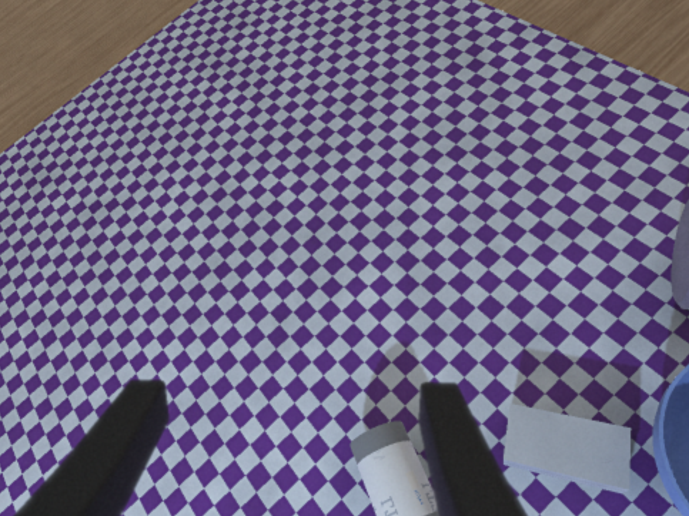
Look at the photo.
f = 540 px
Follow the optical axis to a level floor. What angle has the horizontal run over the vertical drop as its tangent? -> 31 degrees
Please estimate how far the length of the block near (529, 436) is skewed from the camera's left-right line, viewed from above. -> 15 degrees
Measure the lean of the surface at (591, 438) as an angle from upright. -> 90 degrees
